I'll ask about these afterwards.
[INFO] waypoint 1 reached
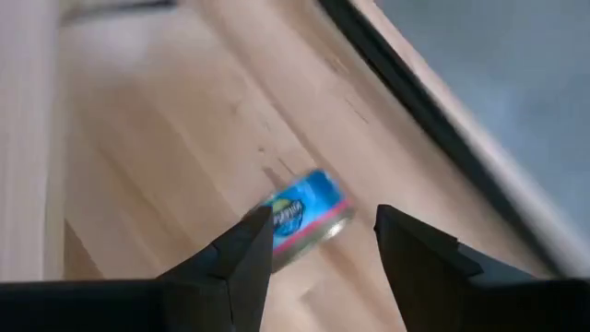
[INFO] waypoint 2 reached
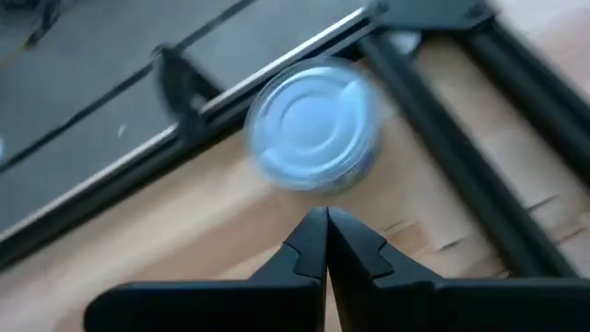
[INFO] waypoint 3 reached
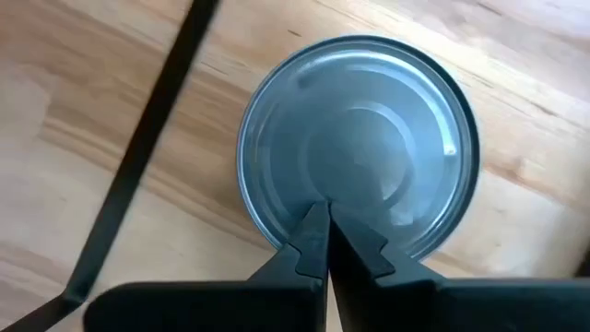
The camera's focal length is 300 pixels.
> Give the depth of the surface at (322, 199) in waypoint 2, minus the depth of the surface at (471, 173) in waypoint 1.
-6.7 cm
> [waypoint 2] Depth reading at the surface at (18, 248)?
28.3 cm
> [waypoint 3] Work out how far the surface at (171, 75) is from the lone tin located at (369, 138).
8.5 cm
